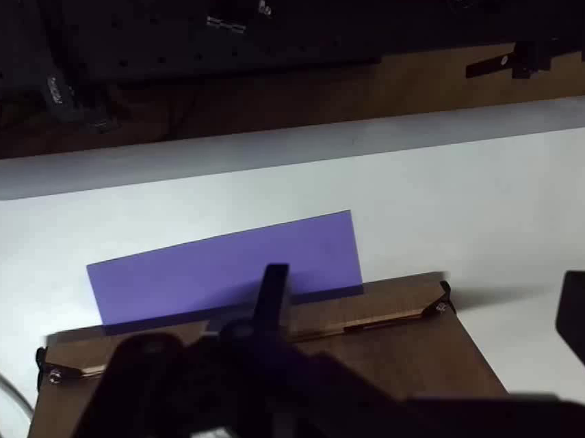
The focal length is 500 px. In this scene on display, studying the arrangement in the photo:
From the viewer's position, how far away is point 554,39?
18.89 inches

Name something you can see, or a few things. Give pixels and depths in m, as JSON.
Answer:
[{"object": "purple sheet", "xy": [214, 268], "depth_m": 0.495}]

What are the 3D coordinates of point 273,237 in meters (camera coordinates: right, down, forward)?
(-0.018, 0.019, 0.499)

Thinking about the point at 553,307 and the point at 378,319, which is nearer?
the point at 378,319

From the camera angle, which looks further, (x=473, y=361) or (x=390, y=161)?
(x=390, y=161)

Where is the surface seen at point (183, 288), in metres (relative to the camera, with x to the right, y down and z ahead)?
(-0.104, 0.067, 0.493)

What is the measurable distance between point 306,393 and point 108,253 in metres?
0.422

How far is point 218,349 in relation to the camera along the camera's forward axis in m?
0.113

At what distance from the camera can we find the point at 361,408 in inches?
3.27

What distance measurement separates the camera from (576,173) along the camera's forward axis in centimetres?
54.8

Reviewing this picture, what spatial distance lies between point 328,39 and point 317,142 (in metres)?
0.096

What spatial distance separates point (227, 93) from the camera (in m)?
1.175

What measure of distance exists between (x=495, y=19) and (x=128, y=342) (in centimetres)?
46.9

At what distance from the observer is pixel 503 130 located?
1.709 feet

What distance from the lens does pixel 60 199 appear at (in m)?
0.457

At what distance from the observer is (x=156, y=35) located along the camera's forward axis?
0.426 m

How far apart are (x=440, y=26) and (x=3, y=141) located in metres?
0.998

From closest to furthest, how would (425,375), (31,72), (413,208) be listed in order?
(31,72) < (425,375) < (413,208)
